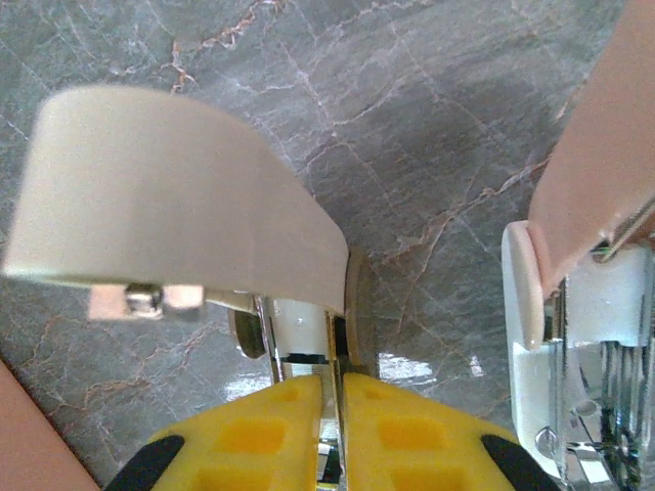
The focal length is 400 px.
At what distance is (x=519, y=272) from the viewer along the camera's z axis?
0.07m

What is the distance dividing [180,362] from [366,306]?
0.216 ft

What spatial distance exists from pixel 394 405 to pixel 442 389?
1.46 inches

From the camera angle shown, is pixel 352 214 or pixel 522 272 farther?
pixel 352 214

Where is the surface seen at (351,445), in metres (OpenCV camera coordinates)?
(0.003, 0.032, 0.063)

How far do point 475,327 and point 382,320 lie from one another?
0.02 meters

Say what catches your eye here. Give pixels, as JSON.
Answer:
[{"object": "stapler", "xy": [184, 184]}]

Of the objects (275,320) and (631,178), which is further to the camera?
(275,320)

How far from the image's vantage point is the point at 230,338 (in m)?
0.12

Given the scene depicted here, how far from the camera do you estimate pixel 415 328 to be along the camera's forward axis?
0.10 metres

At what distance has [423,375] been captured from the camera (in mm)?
105

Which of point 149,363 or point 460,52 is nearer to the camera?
point 460,52

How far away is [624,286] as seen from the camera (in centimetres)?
7.0

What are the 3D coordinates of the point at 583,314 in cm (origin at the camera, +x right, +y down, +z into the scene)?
(4.6, 1.3, 7.3)

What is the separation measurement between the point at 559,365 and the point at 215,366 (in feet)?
0.30

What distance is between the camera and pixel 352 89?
0.09m

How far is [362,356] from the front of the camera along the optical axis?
8.5 cm

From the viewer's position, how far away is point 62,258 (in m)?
0.03
